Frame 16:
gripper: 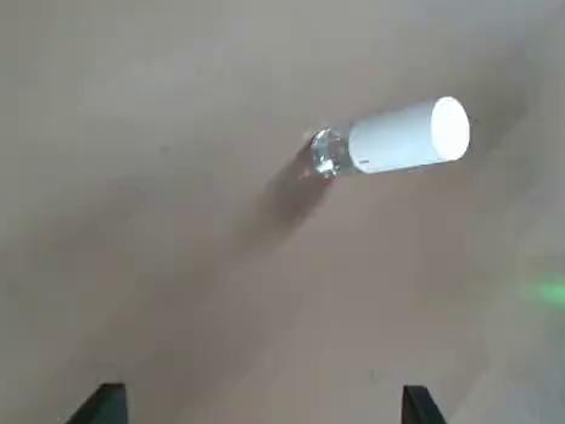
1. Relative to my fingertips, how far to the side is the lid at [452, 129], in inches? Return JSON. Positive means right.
{"right_in": 6}
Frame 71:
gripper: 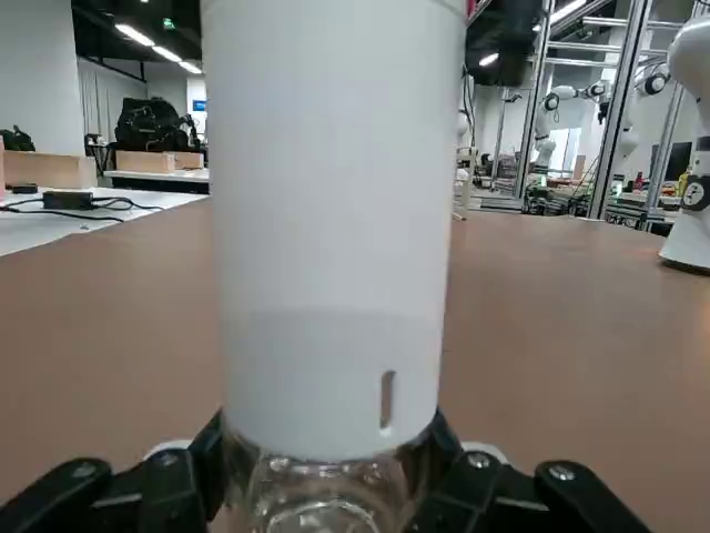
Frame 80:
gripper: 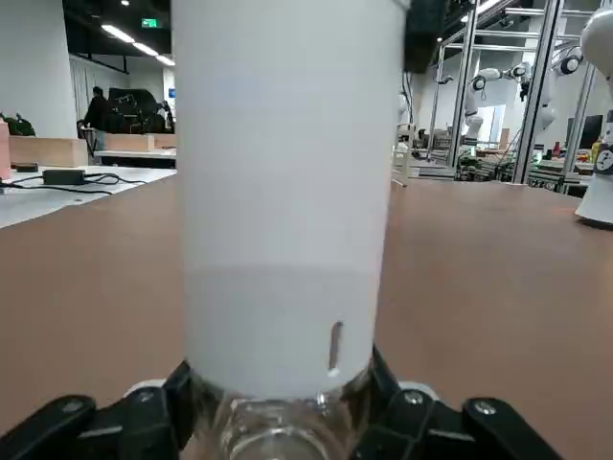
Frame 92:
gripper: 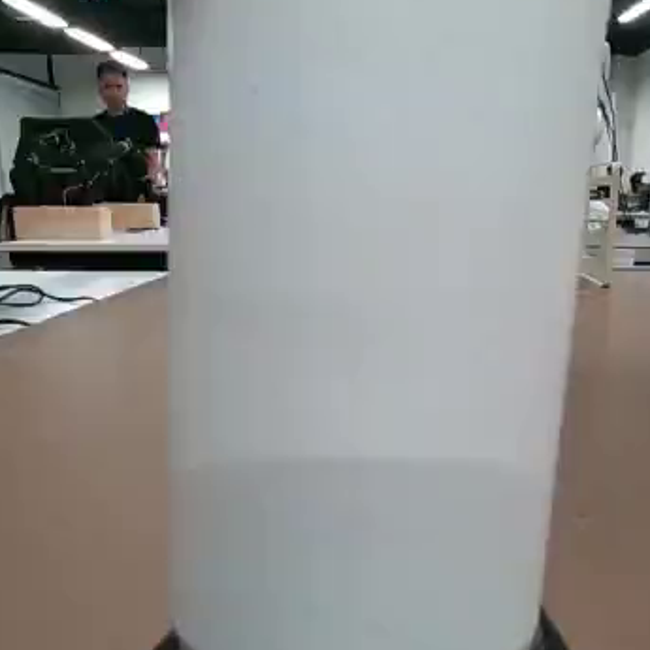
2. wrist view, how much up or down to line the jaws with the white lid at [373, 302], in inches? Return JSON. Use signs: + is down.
{"down_in": -3}
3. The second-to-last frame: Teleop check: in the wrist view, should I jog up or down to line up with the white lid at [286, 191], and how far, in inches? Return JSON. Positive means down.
{"down_in": -3}
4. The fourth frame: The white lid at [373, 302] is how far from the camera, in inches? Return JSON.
{"result_in": 3}
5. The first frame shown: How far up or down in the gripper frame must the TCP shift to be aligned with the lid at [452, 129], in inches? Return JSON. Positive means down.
{"down_in": -5}
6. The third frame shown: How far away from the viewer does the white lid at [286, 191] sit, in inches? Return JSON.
{"result_in": 4}
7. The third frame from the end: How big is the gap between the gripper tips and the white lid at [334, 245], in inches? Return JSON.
{"result_in": 4}
